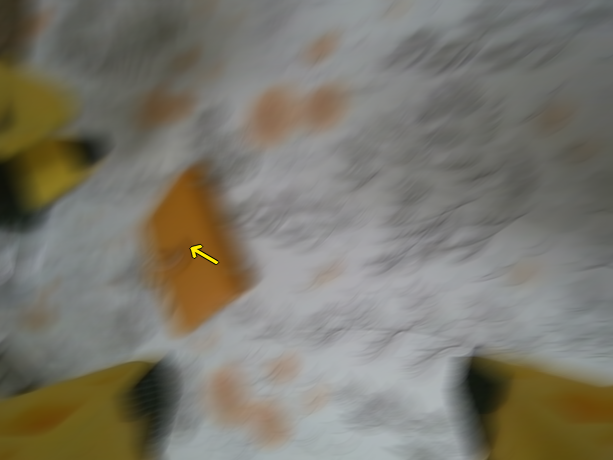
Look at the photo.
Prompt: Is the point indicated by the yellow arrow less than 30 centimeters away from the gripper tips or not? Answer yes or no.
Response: Yes.

